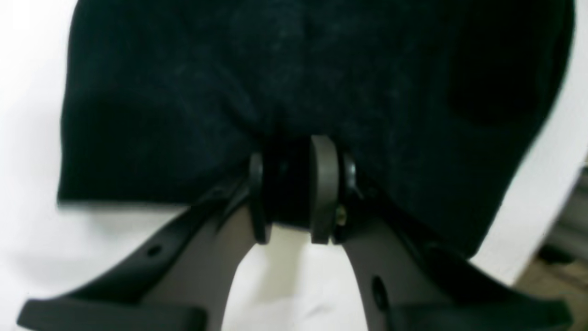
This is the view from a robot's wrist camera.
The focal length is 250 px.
What is the depth value of the spot at 528,209?
Answer:
5.3 in.
How far do you reckon the spot at 150,219 is from the spot at 32,60?
Answer:
3.2 in.
Tell me how far it is between the spot at 33,227 and the spot at 296,272.
Answer:
5.1 in.
